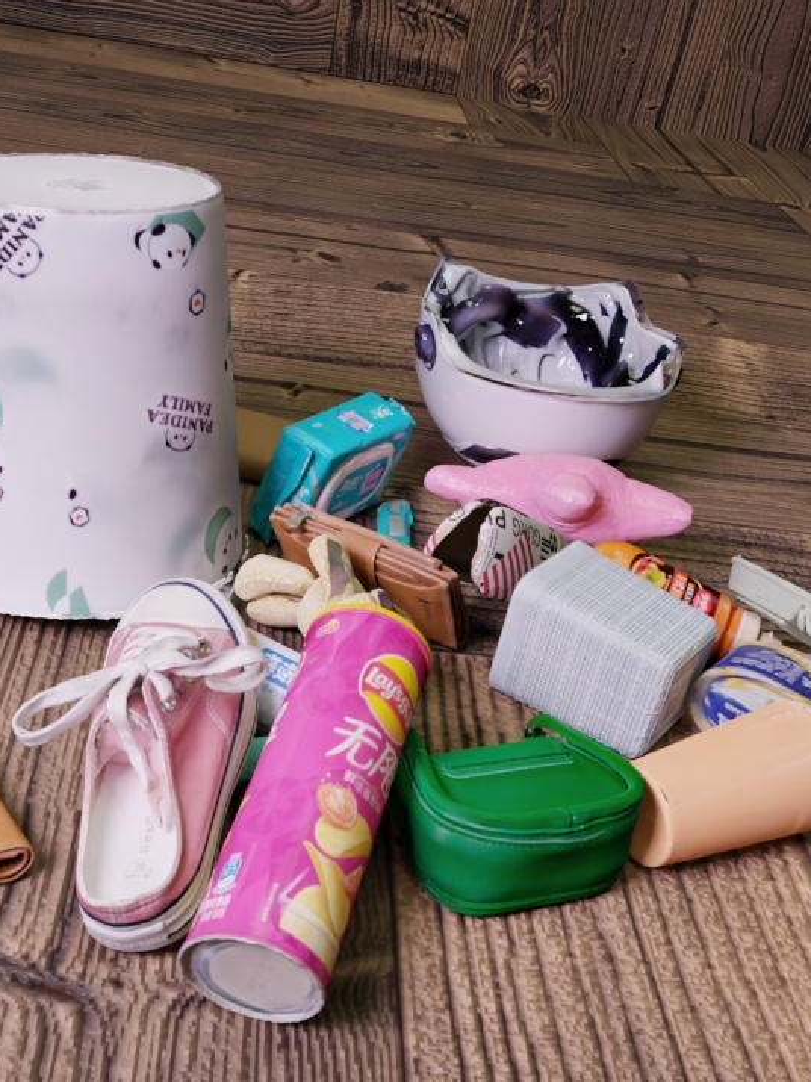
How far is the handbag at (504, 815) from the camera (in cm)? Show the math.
Edge pixels: (395, 797), (642, 797)
True span parallel to the image plane ≈ 13.5 cm
Span in the image = 642 − 395 = 247 px
Focal length ≈ 1390 px
Distance = focal length × true span / span in the image = 1390 × 13.5 / 247 = 76.0 cm
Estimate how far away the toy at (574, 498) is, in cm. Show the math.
Edge pixels: (443, 464), (673, 536)
True span parallel to the image plane ≈ 18.6 cm
Span in the image = √((673 − 443)² + (536 − 464)²) = 241 px
Distance = focal length × true span / span in the image = 1390 × 18.6 / 241 = 107.3 cm
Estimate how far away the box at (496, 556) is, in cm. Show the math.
Edge pixels: (425, 552), (569, 543)
True span parallel to the image plane ≈ 10.0 cm
Span in the image = √((569 − 425)² + (552 − 543)²) = 144 px
Distance = focal length × true span / span in the image = 1390 × 10.0 / 144 = 96.5 cm
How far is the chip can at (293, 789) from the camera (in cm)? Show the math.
Edge pixels: (370, 604), (240, 1014)
True span parallel to the image plane ≈ 21.3 cm
Span in the image = √((370 − 240)² + (1014 − 604)²) = 430 px
Distance = focal length × true span / span in the image = 1390 × 21.3 / 430 = 68.9 cm
